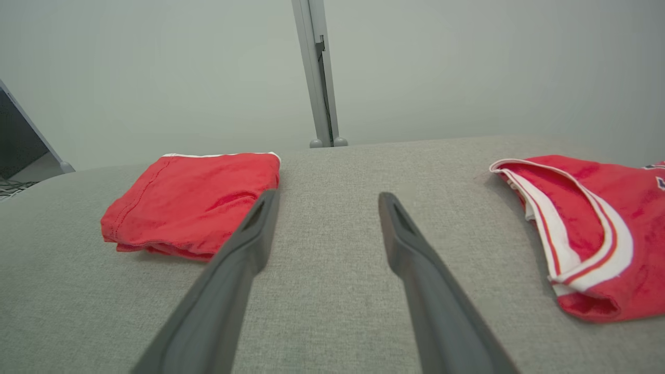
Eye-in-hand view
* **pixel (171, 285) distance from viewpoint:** 22.9 cm.
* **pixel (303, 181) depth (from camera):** 34.4 cm.
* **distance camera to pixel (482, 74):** 59.1 cm.
